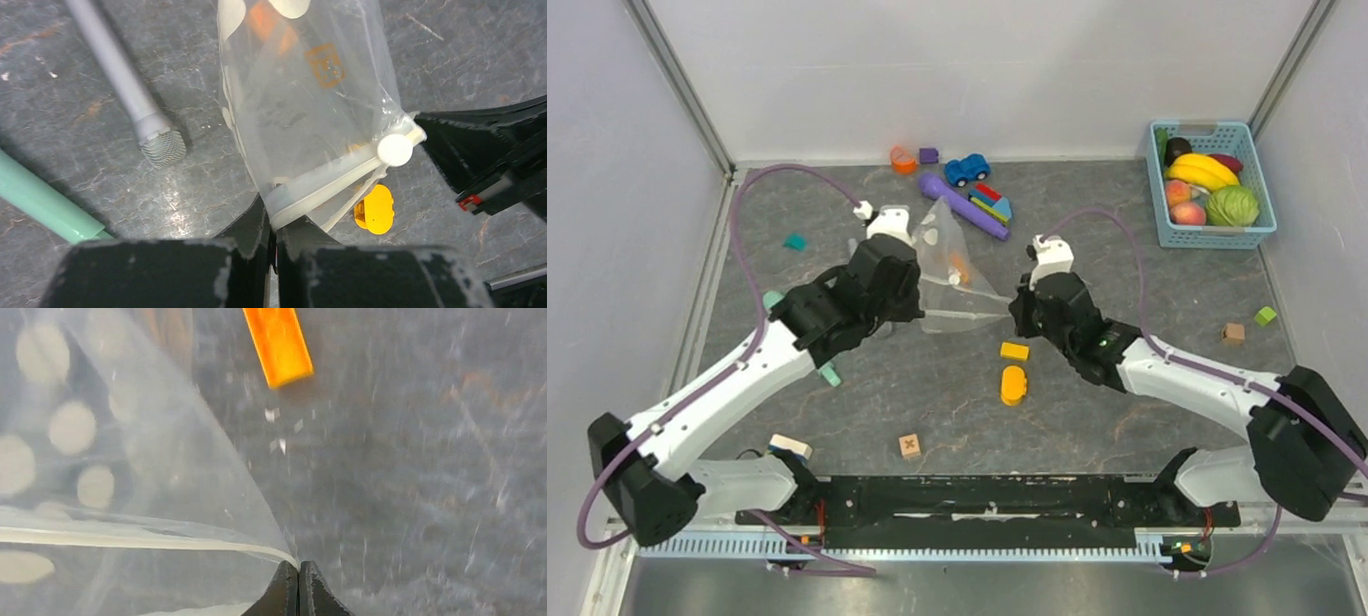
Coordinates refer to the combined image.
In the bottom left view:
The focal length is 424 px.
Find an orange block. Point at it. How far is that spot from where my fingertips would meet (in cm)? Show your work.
Where the fingertips would meet: at (299, 569), depth ≈ 15.0 cm
Orange block: at (276, 334), depth ≈ 27.9 cm
Ahead = object depth − fingertip depth = 27.9 − 15.0 = 12.9 cm
Right of the fingertips ≈ -1.7 cm
Down from the fingertips ≈ -14.0 cm
Total distance = √(ahead² + right² + down²) = √(12.9² + (-1.7)² + (-14.0)²) = 19.1 cm
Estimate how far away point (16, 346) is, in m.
0.349
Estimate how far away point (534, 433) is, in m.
0.253
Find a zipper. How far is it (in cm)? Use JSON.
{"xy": [88, 535], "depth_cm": 31.4}
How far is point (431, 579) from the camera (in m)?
0.253
